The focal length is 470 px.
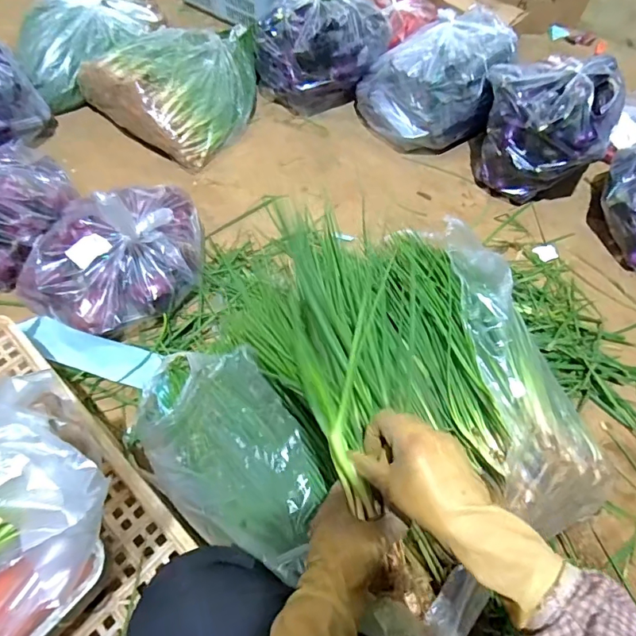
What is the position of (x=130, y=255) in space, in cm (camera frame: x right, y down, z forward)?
(-36.4, -12.3, 91.8)

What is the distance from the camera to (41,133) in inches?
48.97

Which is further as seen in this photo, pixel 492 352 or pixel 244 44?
pixel 244 44

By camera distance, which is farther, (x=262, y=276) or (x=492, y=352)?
(x=262, y=276)

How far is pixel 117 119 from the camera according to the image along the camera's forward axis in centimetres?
122.7

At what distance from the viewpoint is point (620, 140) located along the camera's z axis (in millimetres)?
1329

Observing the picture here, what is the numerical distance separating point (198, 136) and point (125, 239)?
431 millimetres

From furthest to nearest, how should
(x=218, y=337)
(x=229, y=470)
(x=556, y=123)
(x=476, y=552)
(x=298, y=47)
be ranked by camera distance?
(x=298, y=47) → (x=556, y=123) → (x=218, y=337) → (x=229, y=470) → (x=476, y=552)

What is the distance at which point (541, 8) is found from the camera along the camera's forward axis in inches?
67.58

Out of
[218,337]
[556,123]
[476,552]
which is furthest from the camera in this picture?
[556,123]

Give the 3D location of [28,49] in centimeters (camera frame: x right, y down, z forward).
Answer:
(-77.2, -71.7, 124.5)

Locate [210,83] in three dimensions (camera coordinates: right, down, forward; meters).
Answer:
(-0.285, -0.619, 1.227)

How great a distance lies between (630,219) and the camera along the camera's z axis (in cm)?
108.8

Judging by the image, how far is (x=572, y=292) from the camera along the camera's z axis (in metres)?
1.099

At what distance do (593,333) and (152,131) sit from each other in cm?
114.3

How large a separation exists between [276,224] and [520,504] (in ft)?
2.671

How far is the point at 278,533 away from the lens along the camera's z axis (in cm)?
50.6

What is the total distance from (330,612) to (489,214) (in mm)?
1108

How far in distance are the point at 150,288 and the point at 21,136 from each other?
0.658 meters

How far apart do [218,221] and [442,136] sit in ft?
2.143

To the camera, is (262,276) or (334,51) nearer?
(262,276)

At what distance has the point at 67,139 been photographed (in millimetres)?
1263

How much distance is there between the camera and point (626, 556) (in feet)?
2.606
